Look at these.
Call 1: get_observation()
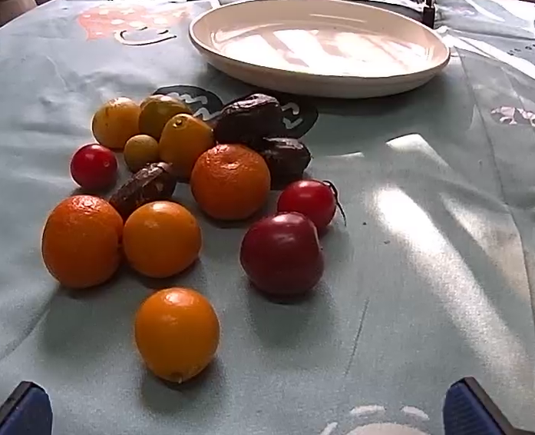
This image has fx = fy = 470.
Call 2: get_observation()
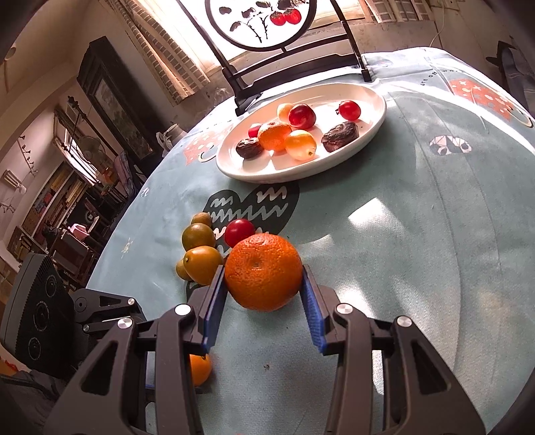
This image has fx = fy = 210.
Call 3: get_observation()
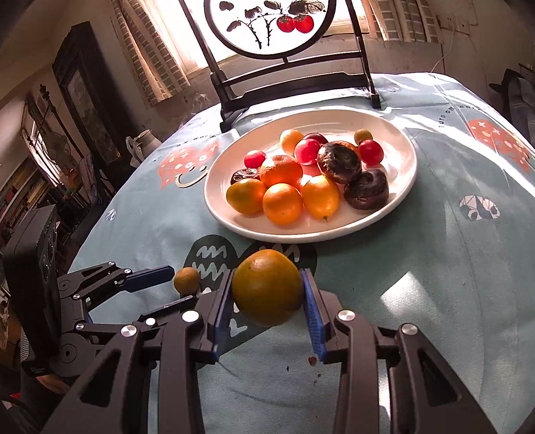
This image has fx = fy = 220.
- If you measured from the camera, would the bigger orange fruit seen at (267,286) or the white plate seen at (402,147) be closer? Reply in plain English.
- Comparing how far the bigger orange fruit seen at (267,286) and the white plate seen at (402,147) are from the camera, the nearer is the bigger orange fruit.
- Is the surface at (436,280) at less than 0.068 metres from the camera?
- no
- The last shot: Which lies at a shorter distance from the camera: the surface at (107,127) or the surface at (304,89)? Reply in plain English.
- Measured from the camera, the closer of the surface at (107,127) and the surface at (304,89) is the surface at (304,89).
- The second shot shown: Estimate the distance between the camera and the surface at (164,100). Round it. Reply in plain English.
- From the lens, the surface at (164,100) is about 1.28 metres away.
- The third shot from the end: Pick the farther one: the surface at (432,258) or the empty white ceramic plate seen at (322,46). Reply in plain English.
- Of the surface at (432,258) and the empty white ceramic plate seen at (322,46), the camera is farther from the empty white ceramic plate seen at (322,46).
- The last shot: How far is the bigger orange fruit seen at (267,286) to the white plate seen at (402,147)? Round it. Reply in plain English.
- The actual distance between the bigger orange fruit seen at (267,286) and the white plate seen at (402,147) is close to 0.22 metres.
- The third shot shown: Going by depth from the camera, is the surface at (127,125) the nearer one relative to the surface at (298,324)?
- no
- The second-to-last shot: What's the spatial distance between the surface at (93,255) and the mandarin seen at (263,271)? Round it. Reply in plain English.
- In the real scene, the surface at (93,255) and the mandarin seen at (263,271) are separated by 3.73 metres, point to point.
